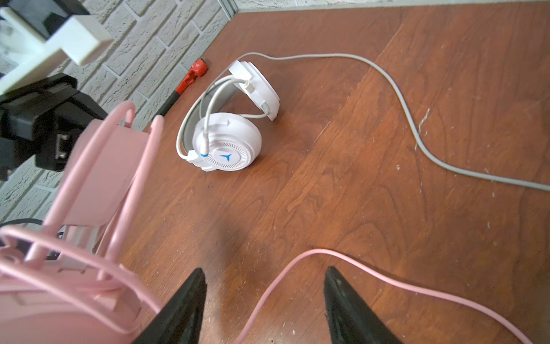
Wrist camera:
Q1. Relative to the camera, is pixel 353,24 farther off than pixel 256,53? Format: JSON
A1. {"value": false}

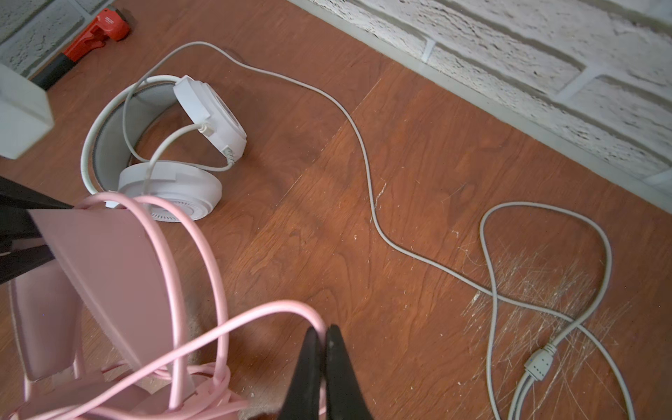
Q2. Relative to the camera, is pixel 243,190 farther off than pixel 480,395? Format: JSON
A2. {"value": true}

